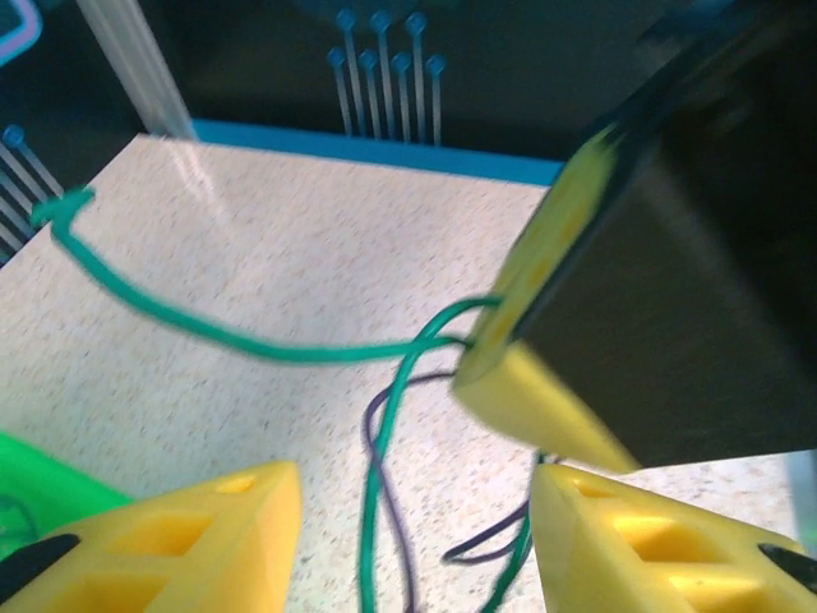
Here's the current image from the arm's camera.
Measured along the approach axis, the fingertips are short of the green basket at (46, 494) by 11.4 cm.
The lateral move that lines the hand up with the green basket is 19.3 cm left.
Viewed through the wrist-mounted camera, the green basket is displaced vertically from the gripper's boresight by 13.3 cm down.
